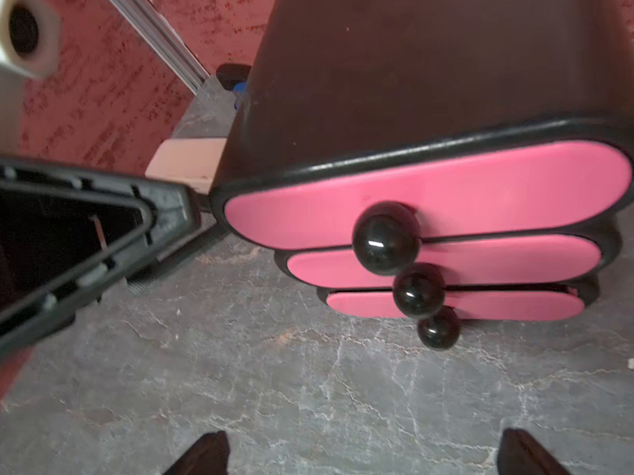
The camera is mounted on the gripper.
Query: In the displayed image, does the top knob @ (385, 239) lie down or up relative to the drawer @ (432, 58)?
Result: down
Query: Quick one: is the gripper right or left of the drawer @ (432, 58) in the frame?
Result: left
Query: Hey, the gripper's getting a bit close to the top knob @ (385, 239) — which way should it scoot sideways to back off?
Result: left
